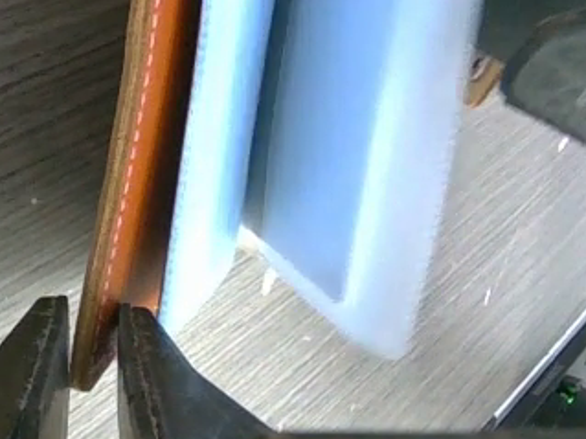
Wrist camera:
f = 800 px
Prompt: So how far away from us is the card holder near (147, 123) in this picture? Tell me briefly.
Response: It's roughly 4.7 in from the lens.

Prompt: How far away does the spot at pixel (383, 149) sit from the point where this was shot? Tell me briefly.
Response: About 5.7 in from the camera.

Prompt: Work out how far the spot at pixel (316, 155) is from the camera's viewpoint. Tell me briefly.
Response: Approximately 6.0 in.

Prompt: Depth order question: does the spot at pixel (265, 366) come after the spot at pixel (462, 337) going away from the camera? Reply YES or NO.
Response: NO

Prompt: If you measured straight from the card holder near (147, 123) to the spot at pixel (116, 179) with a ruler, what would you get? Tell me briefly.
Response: Looks like 0.4 in.

